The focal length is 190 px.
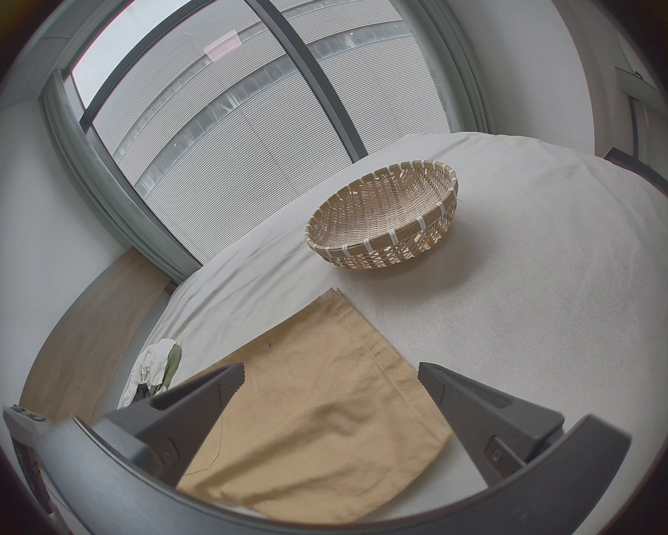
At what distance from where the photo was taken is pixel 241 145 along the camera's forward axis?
93.8 centimetres

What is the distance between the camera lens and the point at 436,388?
2.76 inches

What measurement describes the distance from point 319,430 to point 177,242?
150.9cm

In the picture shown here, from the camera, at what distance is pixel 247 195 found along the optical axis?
1090mm

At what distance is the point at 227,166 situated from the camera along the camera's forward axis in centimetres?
97.6

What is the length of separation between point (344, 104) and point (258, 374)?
125.7 cm

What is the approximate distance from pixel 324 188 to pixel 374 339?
79.6cm

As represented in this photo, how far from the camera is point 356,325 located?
23.8cm

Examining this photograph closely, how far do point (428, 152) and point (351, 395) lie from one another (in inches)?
29.26

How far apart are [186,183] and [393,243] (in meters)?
1.370

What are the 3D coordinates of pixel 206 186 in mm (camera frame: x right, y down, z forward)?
(-812, -526, 1000)

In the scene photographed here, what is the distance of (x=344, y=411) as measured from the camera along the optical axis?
0.542 feet

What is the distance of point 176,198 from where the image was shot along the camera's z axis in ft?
3.208

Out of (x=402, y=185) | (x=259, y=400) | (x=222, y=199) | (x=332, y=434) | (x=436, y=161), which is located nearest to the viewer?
(x=332, y=434)

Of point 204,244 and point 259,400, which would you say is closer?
point 259,400

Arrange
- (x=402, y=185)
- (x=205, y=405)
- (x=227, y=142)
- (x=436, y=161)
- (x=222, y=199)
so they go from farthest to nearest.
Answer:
1. (x=222, y=199)
2. (x=227, y=142)
3. (x=402, y=185)
4. (x=436, y=161)
5. (x=205, y=405)

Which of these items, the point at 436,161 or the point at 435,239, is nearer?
the point at 435,239

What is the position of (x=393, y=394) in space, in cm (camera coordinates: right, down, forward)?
(5.9, 12.3, 15.6)

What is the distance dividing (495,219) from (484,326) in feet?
0.613

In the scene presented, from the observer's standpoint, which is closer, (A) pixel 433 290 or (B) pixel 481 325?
(B) pixel 481 325

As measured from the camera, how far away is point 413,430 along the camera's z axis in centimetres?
12.3

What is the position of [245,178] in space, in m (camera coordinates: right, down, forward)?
(-0.549, -0.559, 1.041)

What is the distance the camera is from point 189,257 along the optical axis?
112.6 centimetres
